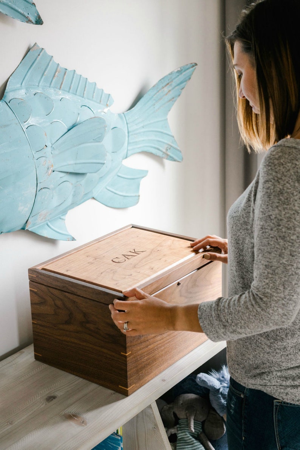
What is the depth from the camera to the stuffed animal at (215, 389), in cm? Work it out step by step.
Edge pixels: (210, 372), (226, 420)
Actual span parallel to the image plane: about 16.5 cm
Span in pixels = sqrt((226 - 210)^2 + (420 - 372)^2) = 51 px
Focal length: about 450 px
Depth = focal length * actual span / span in pixels = 450 * 16.5 / 51 = 145.6 cm
